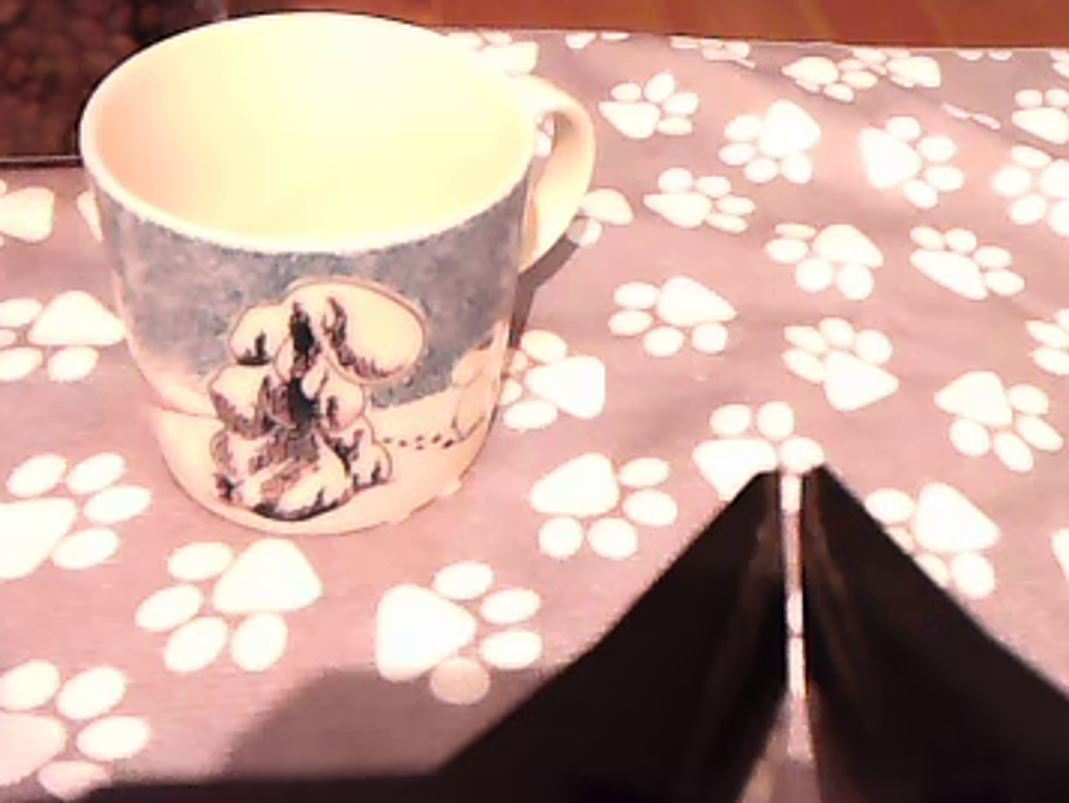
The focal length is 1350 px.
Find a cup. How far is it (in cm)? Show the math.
Location: (327, 193)
Edge pixels: (192, 496), (387, 22)
Size in the image = √((387 − 192)² + (496 − 22)²) = 513 px
Real size ≈ 10.3 cm
Depth = focal length × real size ÷ size in the image = 1350 × 10.3 ÷ 513 = 27.1 cm
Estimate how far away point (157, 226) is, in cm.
21.9
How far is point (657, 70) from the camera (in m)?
0.442
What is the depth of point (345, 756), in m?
0.240
